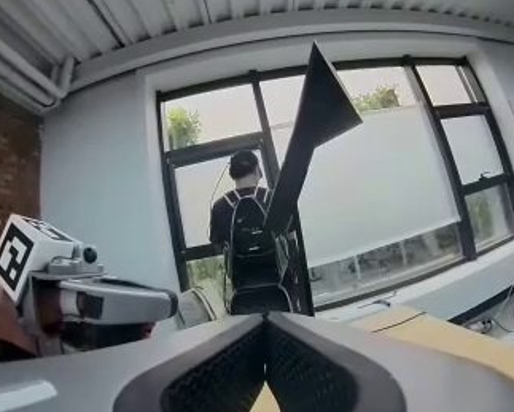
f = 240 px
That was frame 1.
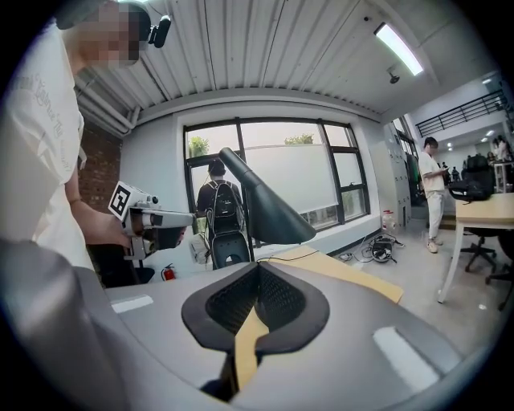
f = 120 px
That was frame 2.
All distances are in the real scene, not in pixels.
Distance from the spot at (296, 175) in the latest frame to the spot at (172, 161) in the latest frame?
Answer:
About 199 cm, straight-line.
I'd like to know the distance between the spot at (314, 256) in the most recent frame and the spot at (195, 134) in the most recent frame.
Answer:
I'd say 238 cm.
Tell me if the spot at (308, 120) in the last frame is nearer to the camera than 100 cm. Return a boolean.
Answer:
false
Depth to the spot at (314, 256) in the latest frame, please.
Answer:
It's 60 cm away.
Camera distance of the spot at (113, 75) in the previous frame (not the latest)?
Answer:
The spot at (113, 75) in the previous frame (not the latest) sits about 188 cm away.
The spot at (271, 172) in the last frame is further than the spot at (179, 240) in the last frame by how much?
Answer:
My estimate is 170 cm.
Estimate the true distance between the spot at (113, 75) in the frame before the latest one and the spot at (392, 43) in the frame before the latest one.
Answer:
That's roughly 269 cm.
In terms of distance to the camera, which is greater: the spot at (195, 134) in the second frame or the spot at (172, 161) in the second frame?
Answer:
Farther: the spot at (195, 134) in the second frame
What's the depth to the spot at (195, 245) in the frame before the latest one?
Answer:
Roughly 197 cm.
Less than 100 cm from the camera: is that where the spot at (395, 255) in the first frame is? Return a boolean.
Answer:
false
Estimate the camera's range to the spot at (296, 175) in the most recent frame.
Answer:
204 cm or so.
